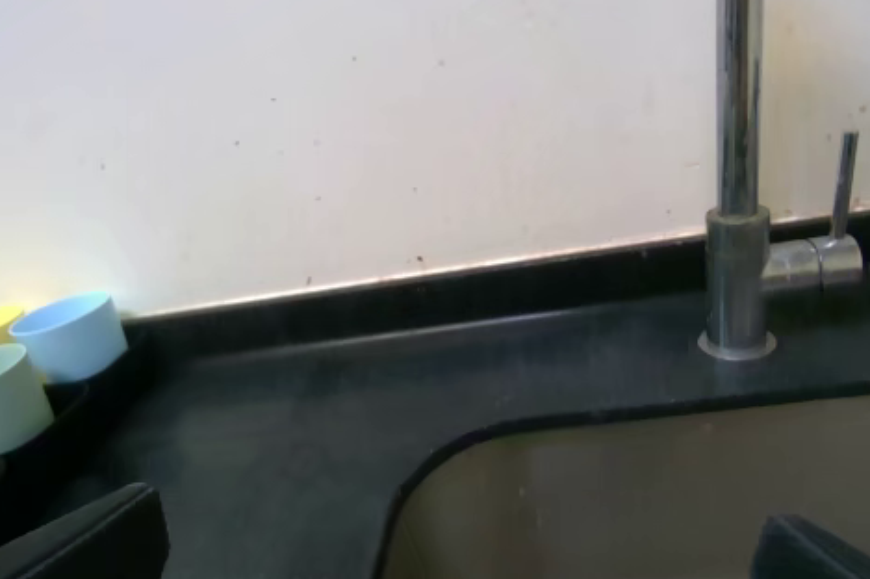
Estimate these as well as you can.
How far should the end effector advance along its axis to be level with the faucet @ column 735, row 186? -> 11.6 inches
Figure out whether the faucet @ column 735, row 186 lies left or right of the hand. -> right
